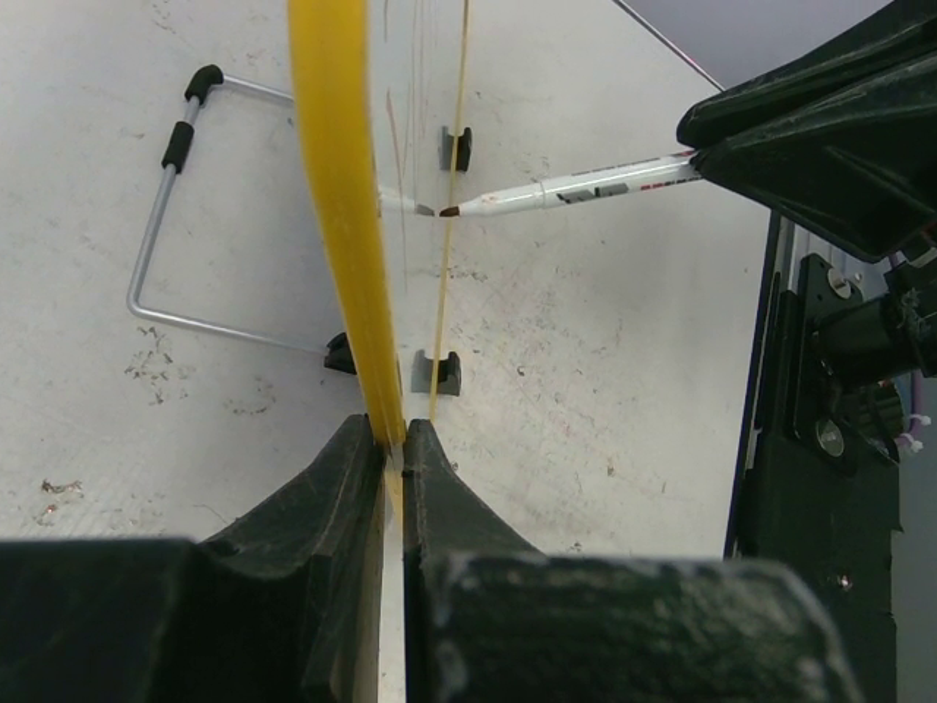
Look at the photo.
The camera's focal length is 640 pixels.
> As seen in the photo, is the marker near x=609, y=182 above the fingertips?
yes
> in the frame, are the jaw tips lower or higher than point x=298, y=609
higher
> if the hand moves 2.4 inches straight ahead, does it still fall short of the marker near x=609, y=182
yes
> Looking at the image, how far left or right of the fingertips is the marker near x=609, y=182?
7.0 centimeters right
